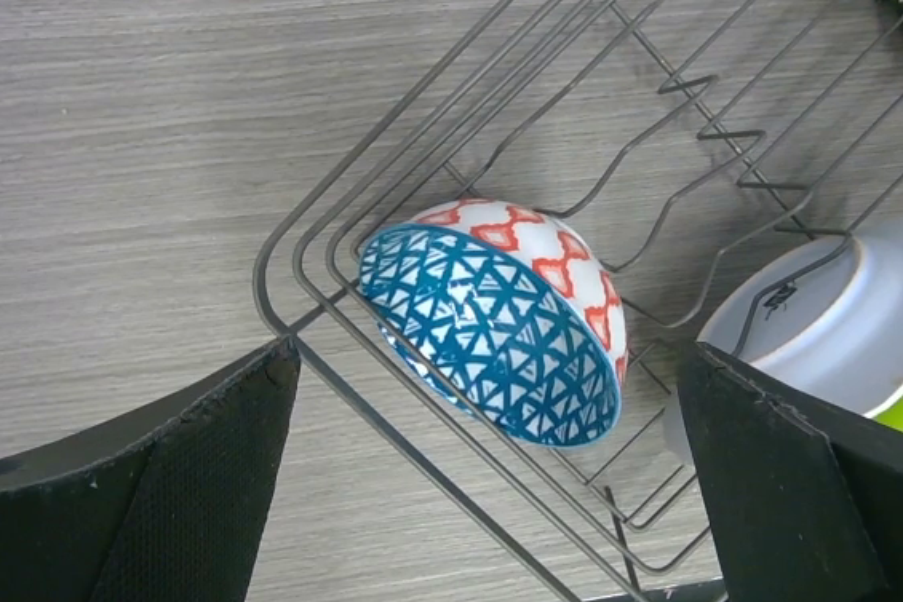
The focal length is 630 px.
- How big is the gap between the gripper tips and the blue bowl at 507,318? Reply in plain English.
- From the fingertips, the distance to the blue bowl at 507,318 comes to 14.5 cm.
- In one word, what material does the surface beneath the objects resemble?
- Wood
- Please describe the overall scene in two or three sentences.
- A grey metal wire rack stands on a grey surface with a wood-grain appearance. A bowl with a blue and white triangle pattern inside and a red and white pattern outside rests on its side in the rack, and a pale dish is partly visible to its right. Two dark gripper fingers extend into view from the lower left and lower right.
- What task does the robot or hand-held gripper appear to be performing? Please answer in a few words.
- Handling dishes in a rack
